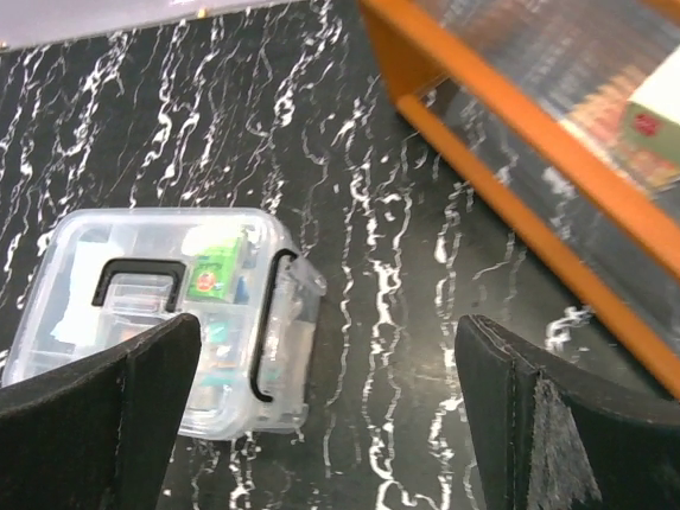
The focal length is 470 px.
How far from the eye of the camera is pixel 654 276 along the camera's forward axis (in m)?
0.371

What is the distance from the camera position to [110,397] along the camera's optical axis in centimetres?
9.2

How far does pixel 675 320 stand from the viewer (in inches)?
13.99

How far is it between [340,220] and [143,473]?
0.389 m

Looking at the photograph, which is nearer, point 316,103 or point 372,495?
point 372,495

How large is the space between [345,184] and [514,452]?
41.7 centimetres

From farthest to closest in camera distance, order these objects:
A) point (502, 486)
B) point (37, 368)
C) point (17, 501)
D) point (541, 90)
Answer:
point (37, 368), point (541, 90), point (502, 486), point (17, 501)

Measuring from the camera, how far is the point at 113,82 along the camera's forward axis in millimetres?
675

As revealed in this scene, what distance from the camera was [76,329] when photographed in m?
0.366

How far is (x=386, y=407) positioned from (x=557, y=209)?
0.768ft

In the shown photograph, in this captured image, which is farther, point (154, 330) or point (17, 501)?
point (154, 330)

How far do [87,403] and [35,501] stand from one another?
0.057ft

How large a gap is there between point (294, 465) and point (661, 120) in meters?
0.368

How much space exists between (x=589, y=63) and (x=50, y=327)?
1.432 ft

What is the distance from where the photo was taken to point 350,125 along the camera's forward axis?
0.524 m

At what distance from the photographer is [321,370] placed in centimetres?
43.0

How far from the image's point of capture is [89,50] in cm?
71.9

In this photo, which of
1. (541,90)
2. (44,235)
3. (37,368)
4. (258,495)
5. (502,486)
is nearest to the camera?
(502,486)

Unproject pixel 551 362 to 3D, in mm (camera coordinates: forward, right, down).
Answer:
(98, 45, 23)

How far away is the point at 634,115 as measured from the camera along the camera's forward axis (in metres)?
0.244

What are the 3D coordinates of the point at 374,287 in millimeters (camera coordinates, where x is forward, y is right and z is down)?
(445, 33, 31)

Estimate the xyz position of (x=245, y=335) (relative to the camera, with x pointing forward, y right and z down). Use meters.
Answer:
(0.323, -0.065, 0.055)

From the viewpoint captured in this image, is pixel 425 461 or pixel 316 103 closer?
pixel 425 461
